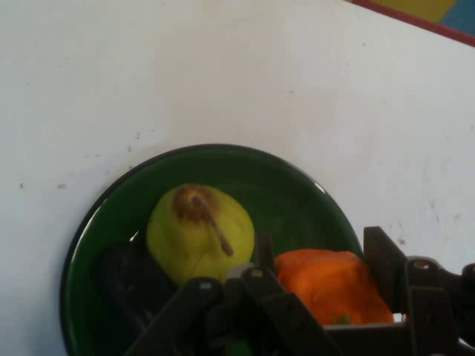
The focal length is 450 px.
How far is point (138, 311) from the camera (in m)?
0.304
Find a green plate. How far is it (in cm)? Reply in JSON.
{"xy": [297, 193], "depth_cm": 36.7}
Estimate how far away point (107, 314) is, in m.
0.324
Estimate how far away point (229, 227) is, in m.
0.303
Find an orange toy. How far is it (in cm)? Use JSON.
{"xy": [330, 285], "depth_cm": 15.9}
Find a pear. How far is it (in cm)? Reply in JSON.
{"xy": [200, 230], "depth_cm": 28.5}
